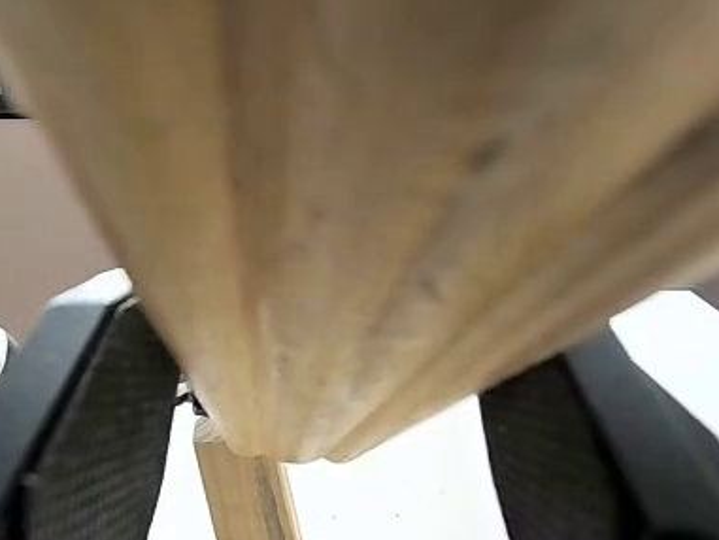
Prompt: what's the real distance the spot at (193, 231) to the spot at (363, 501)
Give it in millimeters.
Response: I get 499 millimeters.

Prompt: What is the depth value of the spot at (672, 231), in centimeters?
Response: It's 6.5 centimeters away.

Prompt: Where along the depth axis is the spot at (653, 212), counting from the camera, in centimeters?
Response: It's 6.3 centimeters away.

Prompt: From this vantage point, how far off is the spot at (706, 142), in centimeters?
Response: I'd say 5.8 centimeters.

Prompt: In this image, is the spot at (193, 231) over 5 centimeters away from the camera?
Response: yes

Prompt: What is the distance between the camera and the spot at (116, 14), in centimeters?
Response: Roughly 4.8 centimeters.

